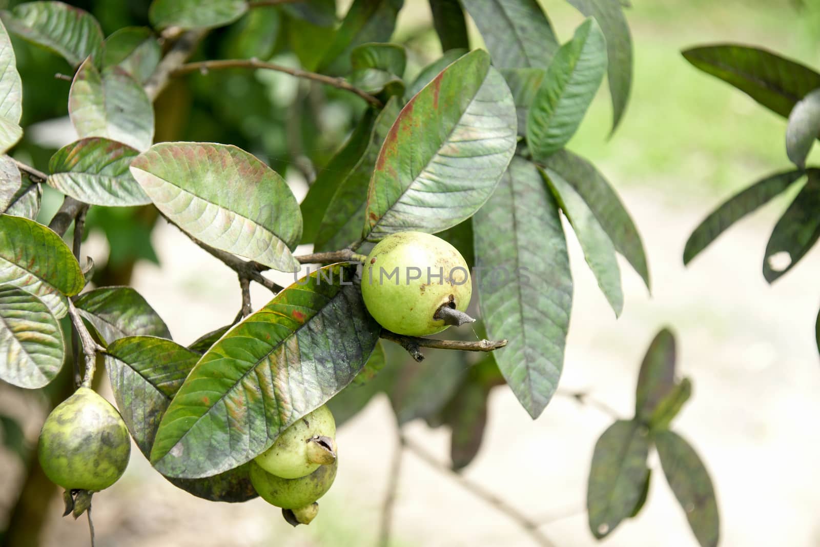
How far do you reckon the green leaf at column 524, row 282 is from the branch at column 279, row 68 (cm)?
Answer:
approx 20.7 cm
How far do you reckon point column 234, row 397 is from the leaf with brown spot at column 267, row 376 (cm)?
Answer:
approx 1.6 cm
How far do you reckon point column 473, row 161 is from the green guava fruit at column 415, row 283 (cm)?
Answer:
approx 9.0 cm
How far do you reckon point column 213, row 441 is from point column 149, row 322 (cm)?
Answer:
approx 8.2 cm
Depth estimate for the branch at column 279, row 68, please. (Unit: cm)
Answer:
Looks like 66.0 cm.
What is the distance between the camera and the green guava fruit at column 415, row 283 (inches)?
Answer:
Around 17.8 in.
